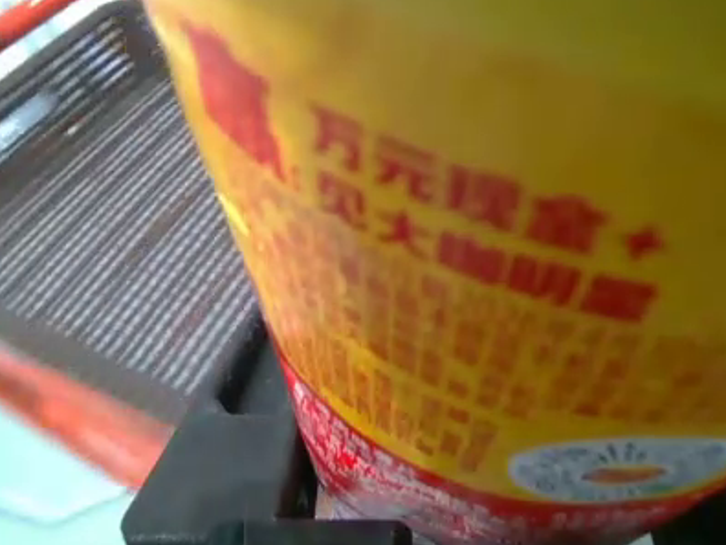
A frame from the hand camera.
Question: how far is pixel x=48, y=81 from pixel x=132, y=10 in real life
(in m)
Answer: Around 0.111 m

Question: From pixel x=162, y=520, how far is pixel x=198, y=193? (in m)
Answer: Around 0.551 m

Question: Distance to pixel x=48, y=81 exceeds distance to pixel x=162, y=520 by how much? (in m)
Answer: Around 0.555 m

Question: Report the depth value at pixel x=198, y=193. (in m)
Answer: Around 0.597 m

